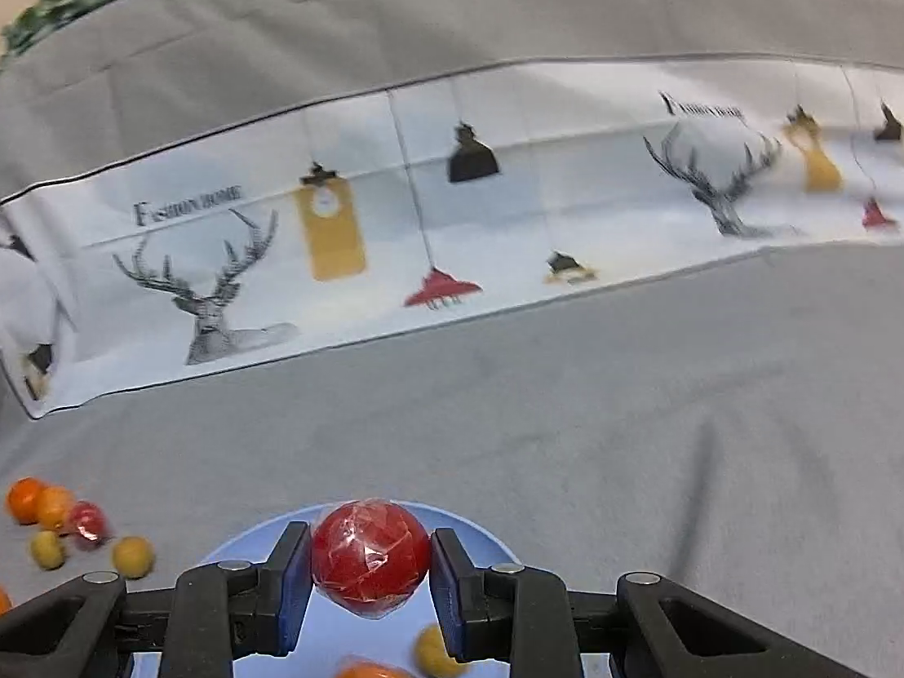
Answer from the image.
**A horizontal line sweeps up the photo from the bottom edge. Which of the plastic-wrapped red fruit at <371, 555> or the small yellow fruit at <426, 662> does it touch first?**
the small yellow fruit

**In top-left-origin pixel coordinates, is the y of the small yellow fruit at <426, 662> minus the y of the plastic-wrapped red fruit at <371, 555> negative or positive?**
positive

